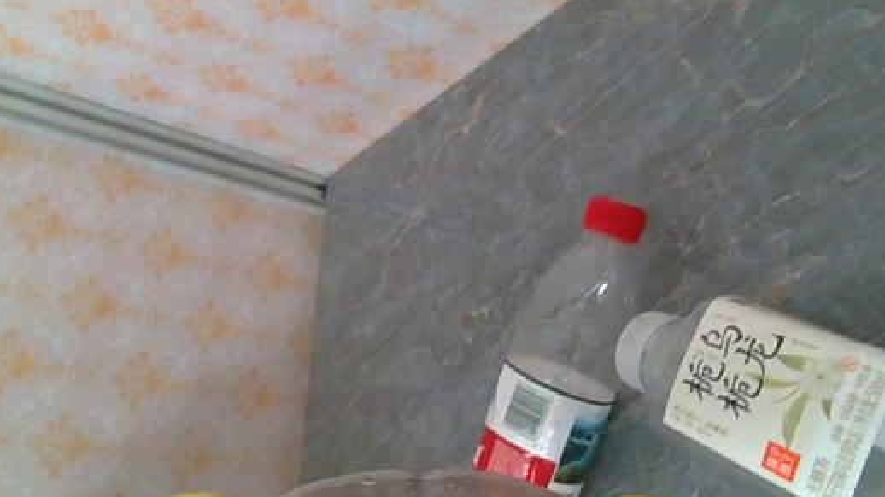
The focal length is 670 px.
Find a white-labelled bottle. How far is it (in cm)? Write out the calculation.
Pixel: (795, 402)
Endpoints: (754, 473), (807, 323)
Size in pixels = √((807 - 754)² + (473 - 323)²) = 159 px
Physical size ≈ 6.0 cm
Distance = focal length · physical size / size in pixels = 670 · 6.0 / 159 = 25.3 cm
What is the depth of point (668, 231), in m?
0.367
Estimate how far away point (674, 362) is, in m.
0.291
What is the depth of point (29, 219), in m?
0.665
